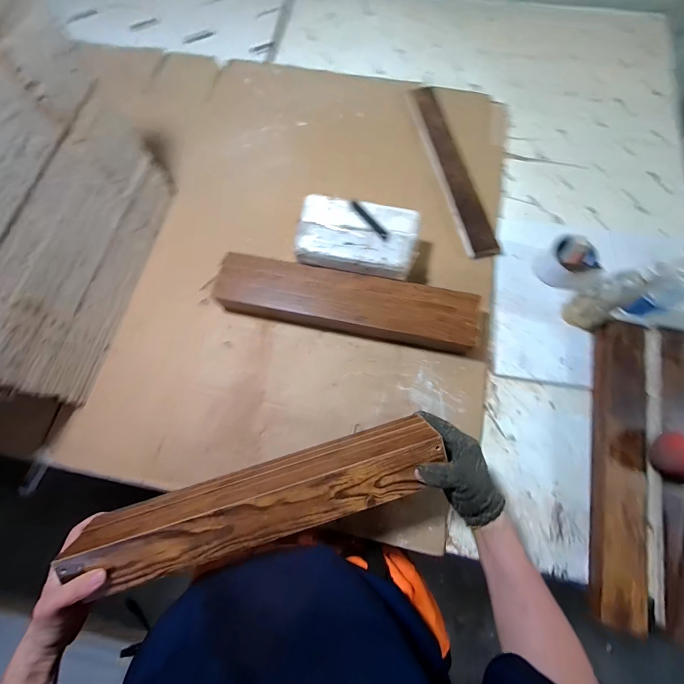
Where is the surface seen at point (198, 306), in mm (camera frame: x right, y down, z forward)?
(-275, -69, 616)

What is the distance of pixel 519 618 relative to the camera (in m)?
0.35

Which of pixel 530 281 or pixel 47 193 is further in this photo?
pixel 530 281

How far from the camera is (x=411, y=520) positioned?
505mm

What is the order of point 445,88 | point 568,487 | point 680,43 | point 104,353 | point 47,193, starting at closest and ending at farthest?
point 47,193 → point 568,487 → point 104,353 → point 445,88 → point 680,43

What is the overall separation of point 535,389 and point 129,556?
2.110ft

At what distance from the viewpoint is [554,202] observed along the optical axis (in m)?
0.70

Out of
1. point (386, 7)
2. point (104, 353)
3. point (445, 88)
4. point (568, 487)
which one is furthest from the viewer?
point (386, 7)

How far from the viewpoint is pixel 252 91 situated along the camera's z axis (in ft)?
2.48

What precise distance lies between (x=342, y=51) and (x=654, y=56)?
0.75 meters

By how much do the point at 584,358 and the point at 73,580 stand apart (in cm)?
79.7

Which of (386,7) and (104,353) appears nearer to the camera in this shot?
(104,353)

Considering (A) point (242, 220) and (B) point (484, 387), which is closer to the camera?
(B) point (484, 387)

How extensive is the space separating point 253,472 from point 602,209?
0.84m

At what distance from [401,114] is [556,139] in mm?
371

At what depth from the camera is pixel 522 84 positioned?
2.573 ft

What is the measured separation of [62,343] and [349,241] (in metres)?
0.49

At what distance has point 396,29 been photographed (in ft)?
2.83

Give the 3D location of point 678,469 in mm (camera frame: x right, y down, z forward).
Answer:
(477, 181, 455)

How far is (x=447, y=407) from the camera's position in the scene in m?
0.55

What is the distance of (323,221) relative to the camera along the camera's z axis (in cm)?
55.5

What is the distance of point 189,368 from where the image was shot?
58.6 cm

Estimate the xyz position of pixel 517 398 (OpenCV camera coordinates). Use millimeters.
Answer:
(311, 99, 569)
